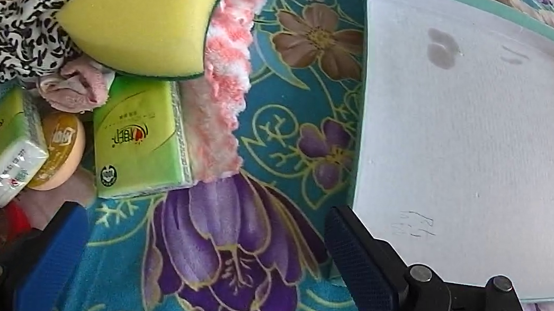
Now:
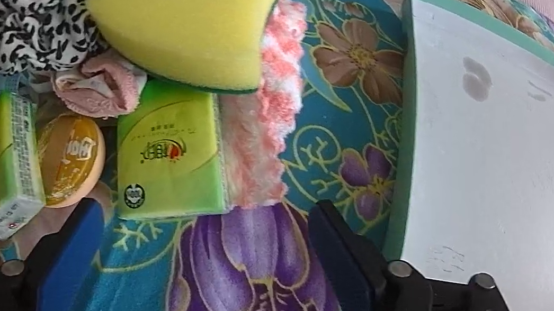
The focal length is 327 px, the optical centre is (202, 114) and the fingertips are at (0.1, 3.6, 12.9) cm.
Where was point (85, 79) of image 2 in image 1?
[63, 81]
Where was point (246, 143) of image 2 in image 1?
[203, 123]
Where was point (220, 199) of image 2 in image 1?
[179, 172]
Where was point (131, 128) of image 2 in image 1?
[103, 118]
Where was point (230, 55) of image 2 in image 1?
[169, 46]
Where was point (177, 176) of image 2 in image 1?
[141, 155]
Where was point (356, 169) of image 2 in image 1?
[313, 141]
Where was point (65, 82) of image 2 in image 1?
[48, 85]
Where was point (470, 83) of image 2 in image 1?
[436, 53]
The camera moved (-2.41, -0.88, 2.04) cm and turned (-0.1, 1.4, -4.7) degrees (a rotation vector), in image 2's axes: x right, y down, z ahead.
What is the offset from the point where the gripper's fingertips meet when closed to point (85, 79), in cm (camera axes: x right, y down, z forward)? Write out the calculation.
Match in image 1: (63, 81)
Lens distortion: too large to triangulate
Estimated depth: about 14.6 cm
Right of the camera: about -5.6 cm
Down from the camera: about -1.6 cm
From the fingertips = (right, down, depth) - fingertips = (-5.6, -1.6, 14.6) - (0.1, 3.6, 12.9) = (-5.7, -5.2, 1.7) cm
Between the fingers? no
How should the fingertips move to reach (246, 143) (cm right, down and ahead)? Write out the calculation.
Match in image 1: (203, 123)
Lens distortion: small
With the camera's turn undone = (203, 123) rotated by (0.1, -1.4, 4.7) degrees = (194, 122)
Disparity in x = 194 - 246 = -52 px
Pixels from centre = 194 - 202 = -8 px
Depth = (focal length * move right - pixels from centre * move ahead) / disparity = (327 * (-2.41) - (-8) * 2.04) / (-52) = (-788.07 - (-16.32)) / (-52) = -771.75 / (-52) = 14.8 cm
Right of the camera = (x - centre x) * depth / focal length = (246 - 202) * 14.8 / 327 = 2.0 cm
Down from the camera = (y - centre y) * depth / focal length = (143 - 114) * 14.8 / 327 = 1.3 cm
From the fingertips = (right, down, depth) - fingertips = (2.0, 1.3, 14.8) - (0.1, 3.6, 12.9) = (1.9, -2.3, 1.9) cm
Between the fingers? no
